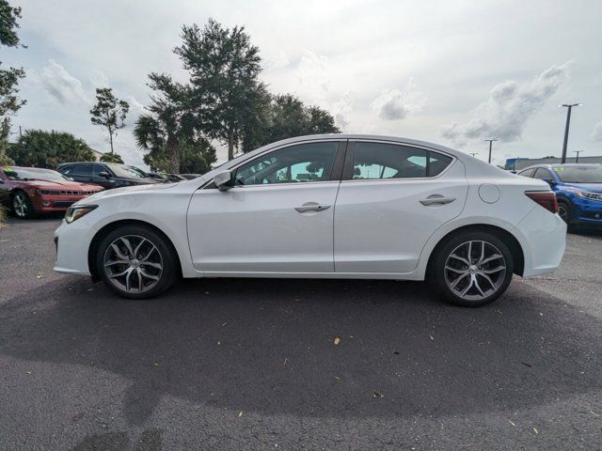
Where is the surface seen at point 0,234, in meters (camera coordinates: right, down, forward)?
(-5.83, 0.17, 6.52)

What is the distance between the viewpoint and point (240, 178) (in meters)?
3.23

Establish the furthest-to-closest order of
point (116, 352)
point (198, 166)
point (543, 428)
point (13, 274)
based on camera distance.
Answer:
point (198, 166), point (13, 274), point (116, 352), point (543, 428)

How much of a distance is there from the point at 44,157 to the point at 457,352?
158ft

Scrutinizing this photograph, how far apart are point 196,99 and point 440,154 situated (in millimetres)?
25579

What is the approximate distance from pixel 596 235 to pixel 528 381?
713 centimetres

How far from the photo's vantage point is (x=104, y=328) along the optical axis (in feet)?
9.16

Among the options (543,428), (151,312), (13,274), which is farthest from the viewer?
(13,274)

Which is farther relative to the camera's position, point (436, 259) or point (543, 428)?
point (436, 259)

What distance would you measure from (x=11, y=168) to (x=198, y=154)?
30038 mm

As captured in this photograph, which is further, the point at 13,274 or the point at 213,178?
the point at 13,274

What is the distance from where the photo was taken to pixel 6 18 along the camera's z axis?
13250 millimetres

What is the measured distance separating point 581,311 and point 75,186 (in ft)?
33.6

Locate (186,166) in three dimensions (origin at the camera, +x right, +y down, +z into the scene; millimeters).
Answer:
(-12784, -6576, 37625)

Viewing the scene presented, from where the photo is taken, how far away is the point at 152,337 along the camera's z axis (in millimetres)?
2641

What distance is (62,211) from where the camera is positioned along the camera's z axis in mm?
8875

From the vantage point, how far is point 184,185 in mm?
3287

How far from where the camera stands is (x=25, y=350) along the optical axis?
96.8 inches

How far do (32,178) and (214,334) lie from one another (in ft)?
29.7

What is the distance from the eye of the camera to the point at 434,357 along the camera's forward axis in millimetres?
2400

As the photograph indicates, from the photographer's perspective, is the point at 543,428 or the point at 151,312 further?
the point at 151,312

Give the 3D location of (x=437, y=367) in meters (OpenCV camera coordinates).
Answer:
(0.93, 0.97, 2.28)

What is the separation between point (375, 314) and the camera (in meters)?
3.05
